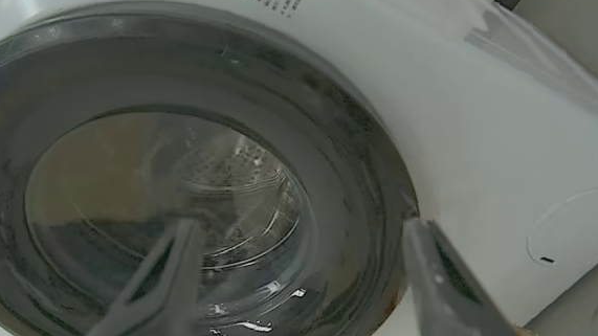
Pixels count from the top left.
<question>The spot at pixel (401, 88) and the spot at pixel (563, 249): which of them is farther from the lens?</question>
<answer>The spot at pixel (563, 249).</answer>
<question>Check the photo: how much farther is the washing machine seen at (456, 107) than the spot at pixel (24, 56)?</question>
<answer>~84 mm.</answer>
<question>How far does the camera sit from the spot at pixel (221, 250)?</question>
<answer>~597 mm.</answer>
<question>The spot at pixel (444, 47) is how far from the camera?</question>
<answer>~434 mm.</answer>
